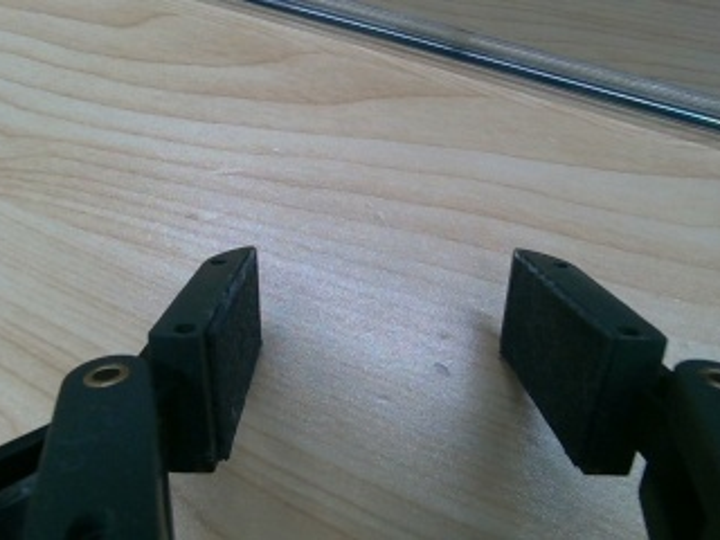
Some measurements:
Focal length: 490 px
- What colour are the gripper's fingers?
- Black
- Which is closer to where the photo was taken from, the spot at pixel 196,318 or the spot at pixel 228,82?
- The spot at pixel 196,318.
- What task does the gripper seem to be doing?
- None clear; it's open and holding nothing
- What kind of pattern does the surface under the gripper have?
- Wavy wood grain
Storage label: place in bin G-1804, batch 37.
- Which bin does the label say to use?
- The label says to use bin G-1804.
